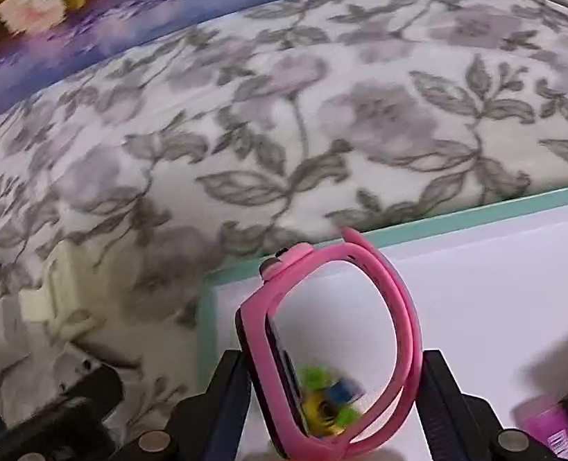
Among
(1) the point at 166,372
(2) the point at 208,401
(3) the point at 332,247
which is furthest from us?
(1) the point at 166,372

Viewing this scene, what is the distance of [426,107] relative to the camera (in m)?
0.250

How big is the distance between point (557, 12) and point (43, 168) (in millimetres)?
457

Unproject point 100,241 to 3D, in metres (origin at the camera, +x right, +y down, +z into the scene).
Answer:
(-0.124, 0.006, 0.269)

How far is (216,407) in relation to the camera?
87mm

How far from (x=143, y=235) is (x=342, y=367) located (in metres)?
0.148

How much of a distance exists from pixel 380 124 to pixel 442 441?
0.206m

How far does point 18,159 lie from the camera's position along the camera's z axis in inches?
13.98

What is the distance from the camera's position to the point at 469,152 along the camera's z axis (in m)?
0.228

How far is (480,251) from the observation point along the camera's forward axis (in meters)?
0.197

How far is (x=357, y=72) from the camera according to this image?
0.910 ft

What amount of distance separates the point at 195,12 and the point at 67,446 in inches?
14.31

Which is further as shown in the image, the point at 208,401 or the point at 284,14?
the point at 284,14

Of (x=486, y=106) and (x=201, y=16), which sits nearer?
(x=486, y=106)

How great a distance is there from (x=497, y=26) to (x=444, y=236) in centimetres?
19.8

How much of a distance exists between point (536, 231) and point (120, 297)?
240 millimetres

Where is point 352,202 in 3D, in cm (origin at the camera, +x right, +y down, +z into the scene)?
(3.8, -1.6, 23.2)

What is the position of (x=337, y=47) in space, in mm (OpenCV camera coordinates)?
(37, -136, 295)

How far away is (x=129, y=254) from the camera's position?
25.7 cm

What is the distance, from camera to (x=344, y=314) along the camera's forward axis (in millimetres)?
203

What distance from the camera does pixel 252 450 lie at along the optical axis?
183mm

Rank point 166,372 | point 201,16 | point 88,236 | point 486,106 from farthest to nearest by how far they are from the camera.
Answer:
point 201,16, point 88,236, point 486,106, point 166,372

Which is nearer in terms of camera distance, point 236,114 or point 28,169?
point 236,114
